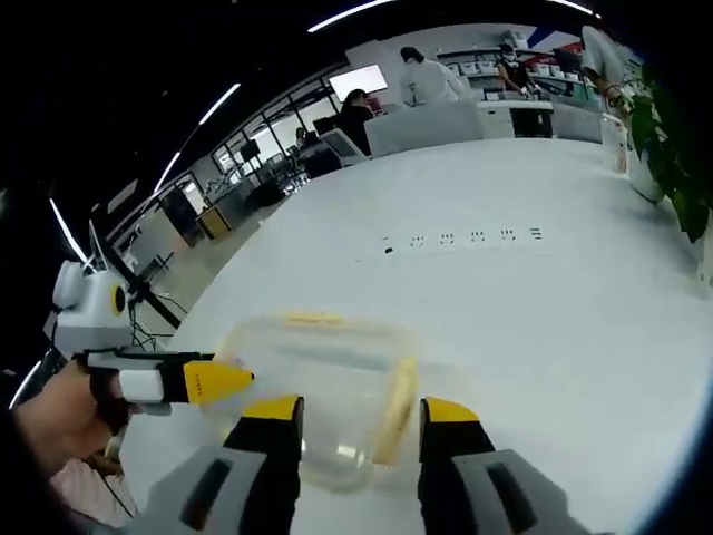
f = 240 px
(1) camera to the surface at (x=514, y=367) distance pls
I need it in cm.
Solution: Somewhere near 15.3 centimeters.
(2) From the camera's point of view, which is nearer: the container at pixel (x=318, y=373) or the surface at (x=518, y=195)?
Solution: I'd say the container at pixel (x=318, y=373).
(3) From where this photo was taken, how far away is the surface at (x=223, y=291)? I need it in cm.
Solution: I'd estimate 47.8 centimeters.
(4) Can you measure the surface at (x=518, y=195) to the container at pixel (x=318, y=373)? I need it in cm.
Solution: Approximately 40.5 centimeters.
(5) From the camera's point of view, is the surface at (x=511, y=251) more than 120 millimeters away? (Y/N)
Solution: Y
